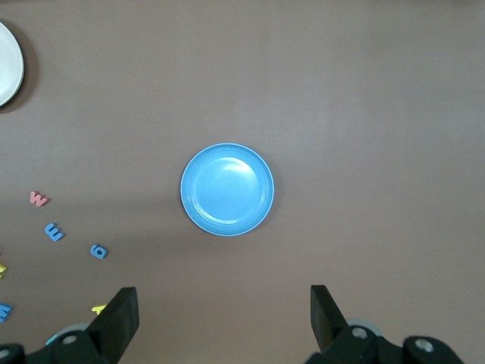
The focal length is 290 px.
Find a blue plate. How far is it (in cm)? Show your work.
Position in the image: (228, 185)
Opposite edges: (180, 189), (273, 189)
Size in pixels = 273 - 180 = 93 px
Actual size ≈ 19.7 cm
Depth = focal length · actual size / size in pixels = 290 · 19.7 / 93 = 61.4 cm
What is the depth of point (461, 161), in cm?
64.8
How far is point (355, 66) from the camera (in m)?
0.62
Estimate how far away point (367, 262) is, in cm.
66.2
